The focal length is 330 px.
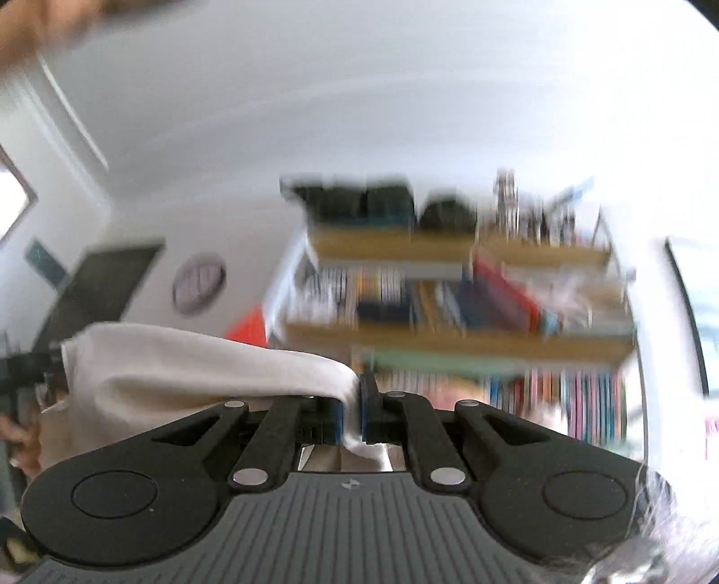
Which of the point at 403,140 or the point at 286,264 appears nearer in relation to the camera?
the point at 286,264

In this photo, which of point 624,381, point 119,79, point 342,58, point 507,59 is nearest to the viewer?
point 624,381

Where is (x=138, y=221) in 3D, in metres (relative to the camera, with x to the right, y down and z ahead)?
(-1.613, -0.606, 2.180)

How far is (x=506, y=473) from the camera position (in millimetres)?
53

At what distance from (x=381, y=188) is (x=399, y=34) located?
0.728m

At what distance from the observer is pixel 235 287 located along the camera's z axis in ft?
4.924

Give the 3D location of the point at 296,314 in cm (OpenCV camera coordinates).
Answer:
(-13.9, 4.1, 91.6)

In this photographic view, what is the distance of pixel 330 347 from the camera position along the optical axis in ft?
2.748

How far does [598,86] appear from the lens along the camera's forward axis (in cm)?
87.1

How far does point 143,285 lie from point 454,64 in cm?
196.9

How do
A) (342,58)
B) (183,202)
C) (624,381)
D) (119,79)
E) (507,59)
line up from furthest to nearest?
1. (183,202)
2. (119,79)
3. (342,58)
4. (507,59)
5. (624,381)

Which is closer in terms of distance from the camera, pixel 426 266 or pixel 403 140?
pixel 426 266

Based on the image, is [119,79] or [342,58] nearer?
[342,58]

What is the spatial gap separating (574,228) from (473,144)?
23.51 inches

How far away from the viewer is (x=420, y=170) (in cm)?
146.4

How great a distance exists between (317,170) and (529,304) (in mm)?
1294

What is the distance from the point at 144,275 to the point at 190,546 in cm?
213.2

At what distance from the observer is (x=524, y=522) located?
4.0cm

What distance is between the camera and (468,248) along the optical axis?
0.884 m

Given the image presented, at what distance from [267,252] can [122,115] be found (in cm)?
140.5

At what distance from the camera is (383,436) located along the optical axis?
0.091 metres

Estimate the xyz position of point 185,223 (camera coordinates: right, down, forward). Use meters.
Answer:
(-1.040, -0.491, 1.948)

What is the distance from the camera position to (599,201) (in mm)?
1112
